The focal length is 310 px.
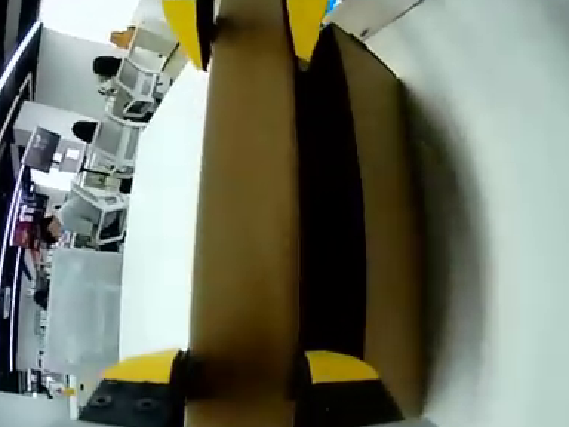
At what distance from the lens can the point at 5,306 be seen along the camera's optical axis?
354.5 cm

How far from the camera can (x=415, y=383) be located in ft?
0.59

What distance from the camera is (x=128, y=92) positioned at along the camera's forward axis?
2.73 metres

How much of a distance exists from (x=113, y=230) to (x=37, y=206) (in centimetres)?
101.5

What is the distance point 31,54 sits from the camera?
11.608 ft

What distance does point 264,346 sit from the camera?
0.12 meters

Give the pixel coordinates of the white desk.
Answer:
(538, 227)

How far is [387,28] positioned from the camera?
0.911ft

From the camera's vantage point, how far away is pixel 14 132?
3.85 meters

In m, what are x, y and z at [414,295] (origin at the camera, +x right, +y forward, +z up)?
(0.090, 0.196, -0.055)

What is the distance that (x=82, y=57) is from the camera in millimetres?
3971

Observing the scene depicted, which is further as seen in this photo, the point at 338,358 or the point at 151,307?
the point at 151,307

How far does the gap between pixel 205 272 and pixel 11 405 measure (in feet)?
19.96

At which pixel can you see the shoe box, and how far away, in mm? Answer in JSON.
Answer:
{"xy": [383, 199], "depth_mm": 185}

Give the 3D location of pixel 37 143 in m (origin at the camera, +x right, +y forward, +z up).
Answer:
(-2.536, 2.442, 0.759)

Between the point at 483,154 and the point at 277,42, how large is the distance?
0.537 feet

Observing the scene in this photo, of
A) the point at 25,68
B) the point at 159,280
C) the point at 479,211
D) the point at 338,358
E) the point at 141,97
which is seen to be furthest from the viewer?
the point at 25,68

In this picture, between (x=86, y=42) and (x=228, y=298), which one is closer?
(x=228, y=298)

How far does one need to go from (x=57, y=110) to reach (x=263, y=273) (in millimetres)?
6189
